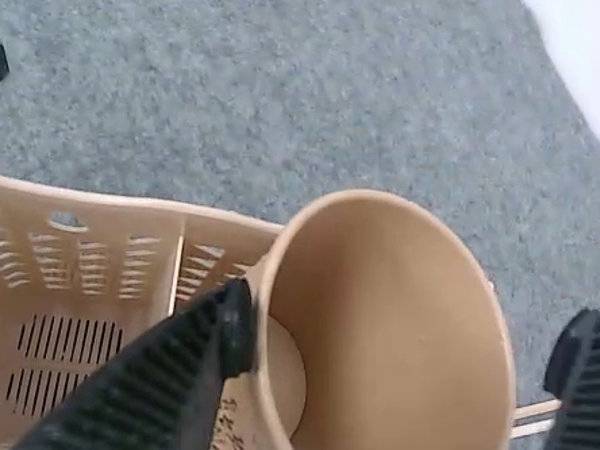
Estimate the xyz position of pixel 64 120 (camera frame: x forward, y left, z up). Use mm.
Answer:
(363, 141, 62)

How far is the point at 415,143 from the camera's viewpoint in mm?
451

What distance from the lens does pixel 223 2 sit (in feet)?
1.415

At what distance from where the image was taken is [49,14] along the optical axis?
0.383 meters

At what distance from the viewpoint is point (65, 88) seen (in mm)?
370

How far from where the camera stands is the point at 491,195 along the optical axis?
0.462 metres

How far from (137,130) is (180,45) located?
7.3cm

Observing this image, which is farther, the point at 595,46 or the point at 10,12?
the point at 595,46

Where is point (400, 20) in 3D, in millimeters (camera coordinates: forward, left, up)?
(484, -80, 162)

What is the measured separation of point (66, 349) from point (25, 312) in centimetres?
2.8

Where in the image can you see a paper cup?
(397, 365)

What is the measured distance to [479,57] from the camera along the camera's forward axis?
50.0 centimetres

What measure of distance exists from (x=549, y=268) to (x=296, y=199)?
0.663 feet

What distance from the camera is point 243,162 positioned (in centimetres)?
39.5

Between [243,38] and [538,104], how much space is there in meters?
0.249

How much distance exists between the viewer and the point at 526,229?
46.6cm
